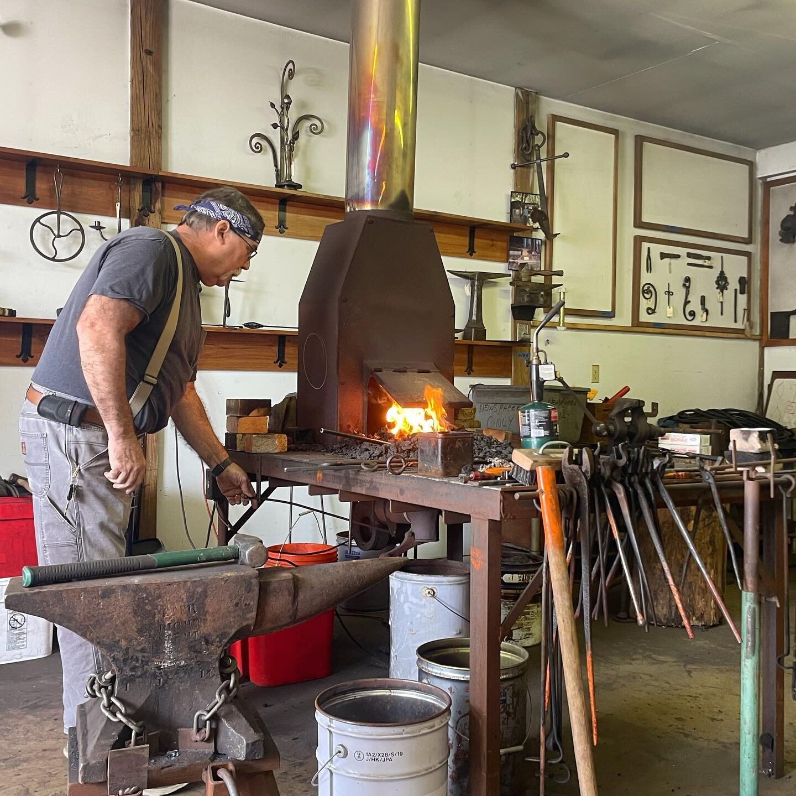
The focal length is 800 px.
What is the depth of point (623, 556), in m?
1.762
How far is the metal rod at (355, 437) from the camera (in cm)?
282.8
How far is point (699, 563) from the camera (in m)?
1.807
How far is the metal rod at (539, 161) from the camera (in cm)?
518.0
